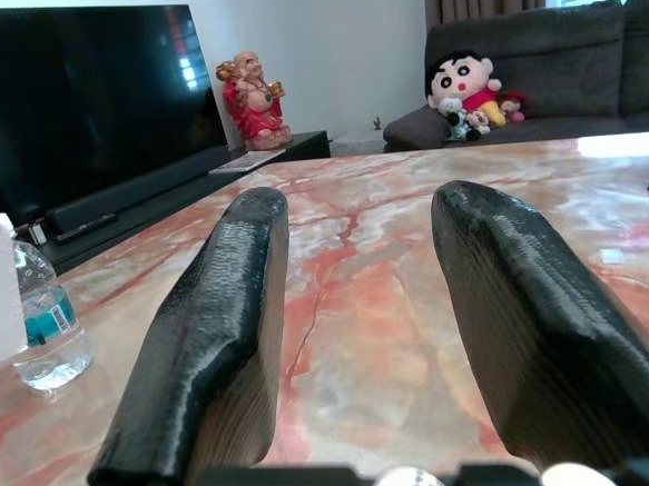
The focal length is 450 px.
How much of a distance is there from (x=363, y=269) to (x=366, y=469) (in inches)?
8.35

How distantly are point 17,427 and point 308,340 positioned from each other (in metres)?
0.209

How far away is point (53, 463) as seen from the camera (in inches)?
10.63

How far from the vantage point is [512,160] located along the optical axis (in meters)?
0.626

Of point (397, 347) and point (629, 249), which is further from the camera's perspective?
point (629, 249)

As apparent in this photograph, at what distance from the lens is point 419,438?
0.235 meters

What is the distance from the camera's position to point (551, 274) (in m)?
0.062

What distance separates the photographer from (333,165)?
0.817m

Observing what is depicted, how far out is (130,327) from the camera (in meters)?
0.406

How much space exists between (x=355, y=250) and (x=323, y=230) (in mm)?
76

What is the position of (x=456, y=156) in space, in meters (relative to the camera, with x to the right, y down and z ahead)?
(0.204, -0.135, 0.705)

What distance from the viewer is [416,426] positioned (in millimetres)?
243

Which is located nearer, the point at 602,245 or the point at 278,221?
the point at 278,221

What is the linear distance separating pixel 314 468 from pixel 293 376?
25.5 cm

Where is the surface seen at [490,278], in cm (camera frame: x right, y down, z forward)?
(2.5, 0.5, 7.0)

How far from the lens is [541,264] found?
0.206 ft

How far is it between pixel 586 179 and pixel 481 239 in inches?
20.45

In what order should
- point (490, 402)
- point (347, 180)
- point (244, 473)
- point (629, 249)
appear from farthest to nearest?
point (347, 180) → point (629, 249) → point (490, 402) → point (244, 473)

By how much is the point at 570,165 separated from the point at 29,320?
0.588 m

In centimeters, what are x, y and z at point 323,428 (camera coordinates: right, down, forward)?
(-0.1, 10.3, 25.3)

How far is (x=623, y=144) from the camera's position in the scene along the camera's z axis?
59.9 cm

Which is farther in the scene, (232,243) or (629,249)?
(629,249)

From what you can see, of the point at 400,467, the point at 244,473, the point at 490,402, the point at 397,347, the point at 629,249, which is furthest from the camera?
the point at 629,249
